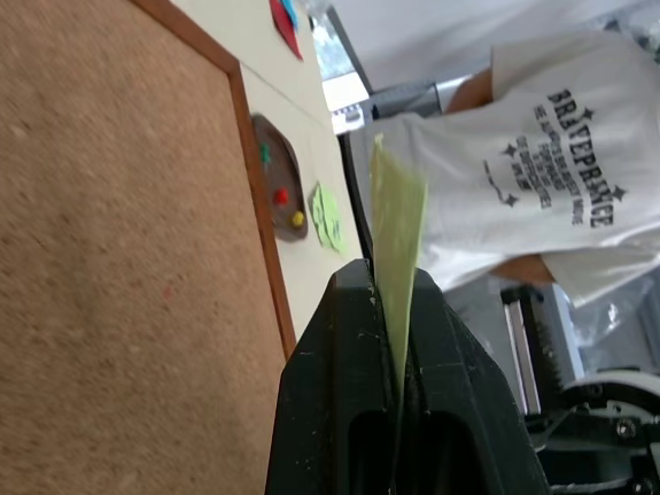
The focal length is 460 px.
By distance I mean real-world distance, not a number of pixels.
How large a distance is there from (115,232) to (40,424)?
6.7 cm

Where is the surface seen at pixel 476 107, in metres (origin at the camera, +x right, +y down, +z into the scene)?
(0.315, -0.303, 0.959)

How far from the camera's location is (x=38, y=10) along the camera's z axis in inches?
5.88

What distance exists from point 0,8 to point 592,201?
3.016 feet

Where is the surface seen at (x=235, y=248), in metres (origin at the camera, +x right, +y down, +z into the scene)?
(-0.053, 0.000, 0.251)

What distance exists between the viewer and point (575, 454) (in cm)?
13.9

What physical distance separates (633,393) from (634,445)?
0.017 metres

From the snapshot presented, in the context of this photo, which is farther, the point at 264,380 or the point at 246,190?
the point at 246,190

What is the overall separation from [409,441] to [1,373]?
10.8cm

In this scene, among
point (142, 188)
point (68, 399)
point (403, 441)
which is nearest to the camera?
point (403, 441)

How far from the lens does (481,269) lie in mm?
948

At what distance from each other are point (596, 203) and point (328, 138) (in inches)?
22.10

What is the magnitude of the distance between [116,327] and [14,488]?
0.175 ft

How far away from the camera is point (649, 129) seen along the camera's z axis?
81.1 centimetres

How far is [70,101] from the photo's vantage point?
15.5 centimetres

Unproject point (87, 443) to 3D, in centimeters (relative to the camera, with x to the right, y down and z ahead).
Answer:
(-7.2, 5.8, 13.3)

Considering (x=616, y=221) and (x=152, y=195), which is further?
(x=616, y=221)

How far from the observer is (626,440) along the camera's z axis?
0.421ft

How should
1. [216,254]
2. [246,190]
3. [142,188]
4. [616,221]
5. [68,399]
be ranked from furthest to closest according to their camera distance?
[616,221] → [246,190] → [216,254] → [142,188] → [68,399]

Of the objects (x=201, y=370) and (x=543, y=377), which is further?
(x=201, y=370)

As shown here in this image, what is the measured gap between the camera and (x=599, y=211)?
839 mm

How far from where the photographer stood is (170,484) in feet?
0.528

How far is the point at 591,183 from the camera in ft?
2.730
